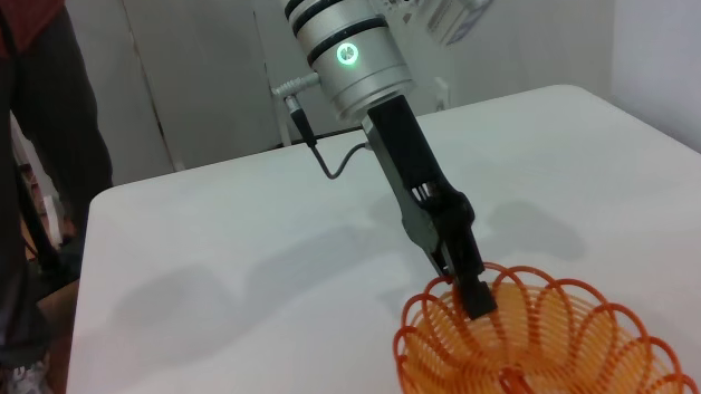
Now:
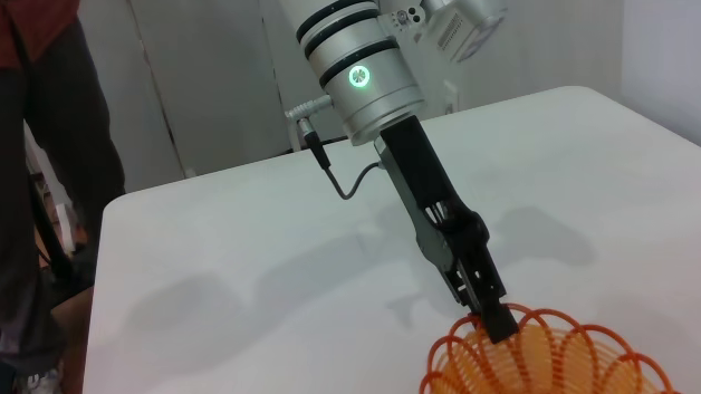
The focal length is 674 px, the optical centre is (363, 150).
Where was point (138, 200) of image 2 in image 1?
[127, 193]
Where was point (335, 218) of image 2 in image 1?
[325, 212]
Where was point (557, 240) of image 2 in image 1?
[547, 236]
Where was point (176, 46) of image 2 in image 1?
[167, 38]
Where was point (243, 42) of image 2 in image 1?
[234, 36]
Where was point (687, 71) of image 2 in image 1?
[678, 70]
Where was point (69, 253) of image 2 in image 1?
[56, 245]
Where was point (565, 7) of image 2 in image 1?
[557, 4]
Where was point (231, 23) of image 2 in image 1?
[222, 17]
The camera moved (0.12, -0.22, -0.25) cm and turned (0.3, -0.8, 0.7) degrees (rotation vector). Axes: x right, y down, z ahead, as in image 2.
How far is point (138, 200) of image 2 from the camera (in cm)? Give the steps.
Same point in image 1: (127, 193)
Lens distortion: small
With the camera's turn undone = (127, 193) rotated by (-0.3, 0.8, -0.7) degrees = (138, 199)
Parallax in y = 199 - 200 = -1 px, too small to triangulate
Depth ≈ 74.2 cm
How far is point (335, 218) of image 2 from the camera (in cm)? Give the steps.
Same point in image 1: (325, 212)
Lens distortion: small
With the camera's turn undone = (325, 212) rotated by (-0.3, 0.8, -0.7) degrees = (335, 216)
Parallax in y = 216 - 218 = -2 px, too small to triangulate
Depth ≈ 66.1 cm
